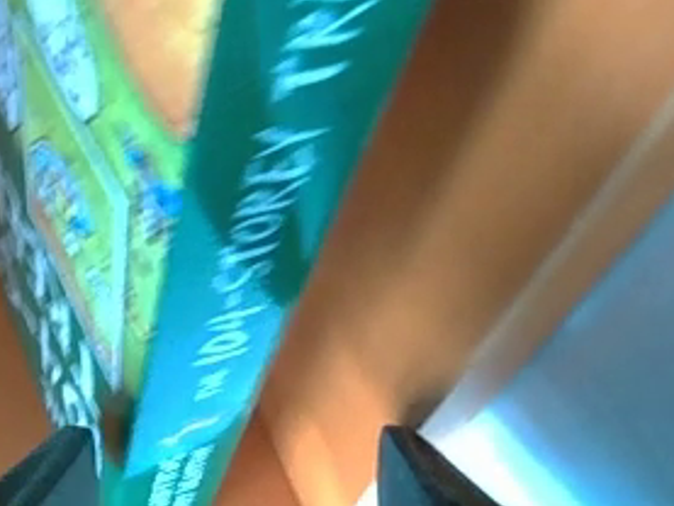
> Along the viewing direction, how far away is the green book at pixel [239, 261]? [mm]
The green book at pixel [239, 261] appears at a camera distance of 112 mm.
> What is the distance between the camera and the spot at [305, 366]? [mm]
From where the picture was taken, the spot at [305, 366] is about 173 mm away.
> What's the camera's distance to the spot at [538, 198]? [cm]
The depth of the spot at [538, 198] is 10.8 cm.
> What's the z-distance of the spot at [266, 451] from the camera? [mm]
The range from the camera to the spot at [266, 451] is 196 mm.
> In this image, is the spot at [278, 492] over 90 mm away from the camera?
yep
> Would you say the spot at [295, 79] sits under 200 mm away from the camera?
yep
